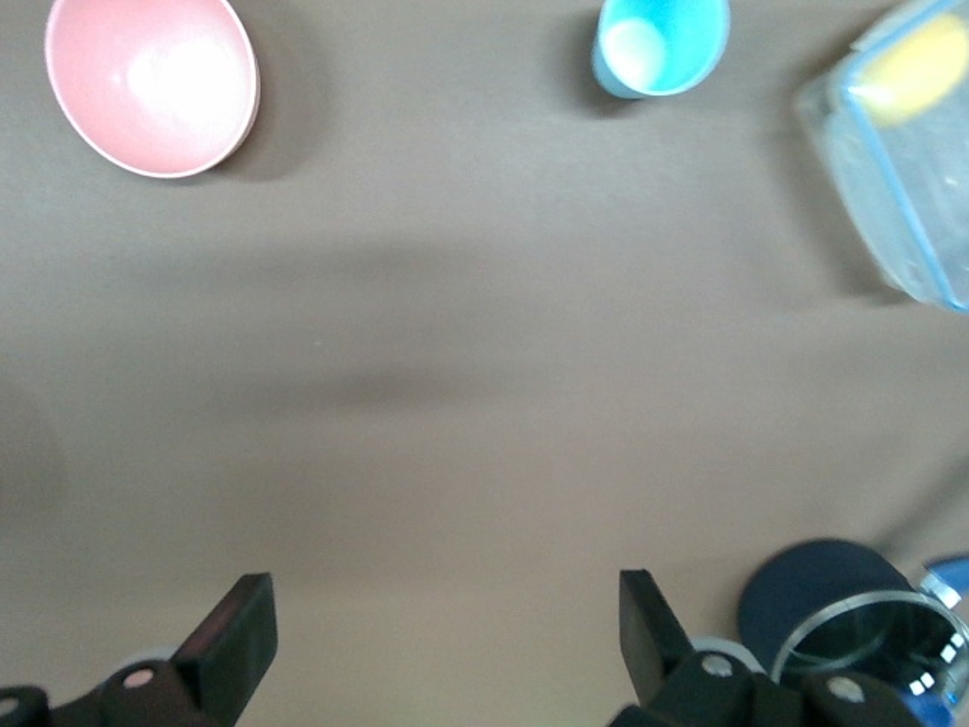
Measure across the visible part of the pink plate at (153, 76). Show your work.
Actual size ≈ 13.8 cm
Opposite edges: (53, 88), (258, 88)
Size in the image = 258 - 53 = 205 px
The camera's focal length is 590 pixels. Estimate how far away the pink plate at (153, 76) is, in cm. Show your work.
Distance = focal length × actual size / size in the image = 590 × 13.8 / 205 = 39.7 cm
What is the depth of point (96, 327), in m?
0.488
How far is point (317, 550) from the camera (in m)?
0.546
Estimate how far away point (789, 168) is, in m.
0.456
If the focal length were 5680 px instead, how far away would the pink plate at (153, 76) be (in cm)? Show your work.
Distance = focal length × actual size / size in the image = 5680 × 13.8 / 205 = 382.4 cm
